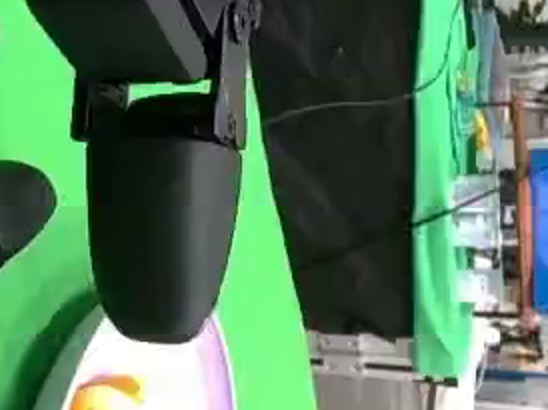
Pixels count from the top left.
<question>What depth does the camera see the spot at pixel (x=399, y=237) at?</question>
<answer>1103mm.</answer>
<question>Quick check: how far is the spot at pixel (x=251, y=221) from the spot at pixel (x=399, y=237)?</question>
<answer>576mm.</answer>
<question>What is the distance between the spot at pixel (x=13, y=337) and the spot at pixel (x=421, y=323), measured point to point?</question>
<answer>929mm.</answer>
